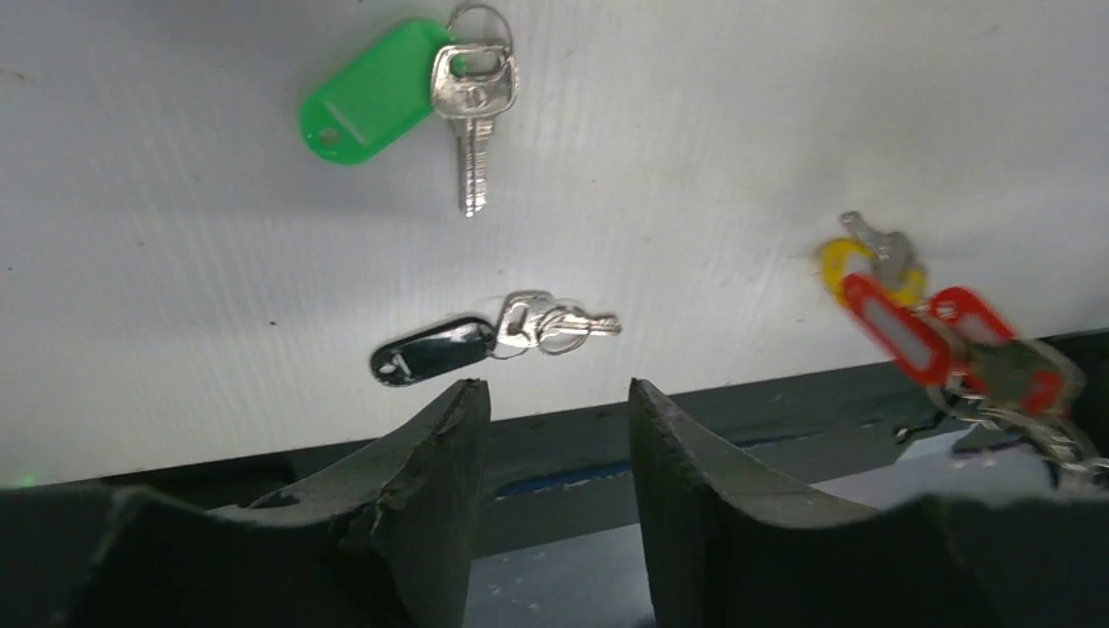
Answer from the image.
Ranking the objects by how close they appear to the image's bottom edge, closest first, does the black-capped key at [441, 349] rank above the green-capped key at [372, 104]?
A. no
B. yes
B. yes
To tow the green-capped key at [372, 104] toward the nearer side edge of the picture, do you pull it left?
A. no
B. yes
B. yes
